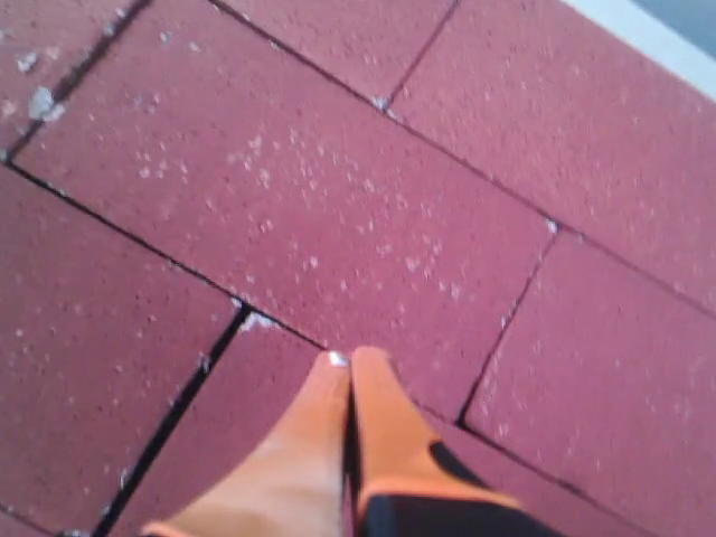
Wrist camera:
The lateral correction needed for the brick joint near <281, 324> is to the left.
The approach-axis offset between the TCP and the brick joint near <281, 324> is 12cm.
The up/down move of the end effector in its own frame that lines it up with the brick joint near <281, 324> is 5cm down.
